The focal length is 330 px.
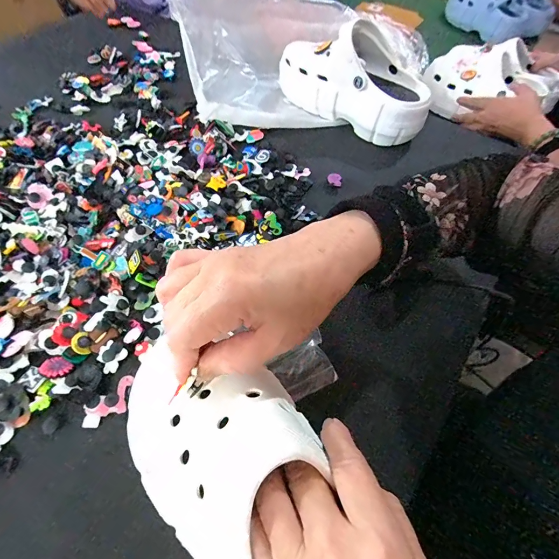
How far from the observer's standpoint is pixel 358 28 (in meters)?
0.462

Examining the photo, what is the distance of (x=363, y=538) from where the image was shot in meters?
0.137

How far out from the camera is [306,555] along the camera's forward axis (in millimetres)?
143

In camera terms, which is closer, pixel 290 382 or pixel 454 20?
pixel 290 382

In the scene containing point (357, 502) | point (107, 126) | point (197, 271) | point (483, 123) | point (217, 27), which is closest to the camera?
point (357, 502)

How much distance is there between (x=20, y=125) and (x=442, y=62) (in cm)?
83.0

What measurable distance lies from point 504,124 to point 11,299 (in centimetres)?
84.9

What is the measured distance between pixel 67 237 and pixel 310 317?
0.323m

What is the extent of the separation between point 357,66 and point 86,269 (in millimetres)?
436

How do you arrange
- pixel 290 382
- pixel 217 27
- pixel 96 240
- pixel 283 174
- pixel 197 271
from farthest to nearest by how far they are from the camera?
pixel 217 27 → pixel 283 174 → pixel 96 240 → pixel 290 382 → pixel 197 271

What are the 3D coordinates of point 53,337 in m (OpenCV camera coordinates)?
(-0.204, 0.053, 0.294)

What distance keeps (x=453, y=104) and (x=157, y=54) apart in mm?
624

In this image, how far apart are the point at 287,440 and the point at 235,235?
0.251 metres

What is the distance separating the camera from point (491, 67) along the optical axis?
685mm

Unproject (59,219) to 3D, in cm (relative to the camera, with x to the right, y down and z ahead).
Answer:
(-25.2, -6.8, 37.5)

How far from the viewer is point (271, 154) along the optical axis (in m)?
0.462

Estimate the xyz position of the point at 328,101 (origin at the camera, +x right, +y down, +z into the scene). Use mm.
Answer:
(77, -281, 516)

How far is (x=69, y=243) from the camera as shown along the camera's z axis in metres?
0.368

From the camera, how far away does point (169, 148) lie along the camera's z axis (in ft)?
1.518

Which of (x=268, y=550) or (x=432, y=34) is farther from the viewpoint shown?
(x=432, y=34)

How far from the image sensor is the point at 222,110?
1.598 feet

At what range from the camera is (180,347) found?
18.0 cm

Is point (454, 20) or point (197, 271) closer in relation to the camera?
point (197, 271)
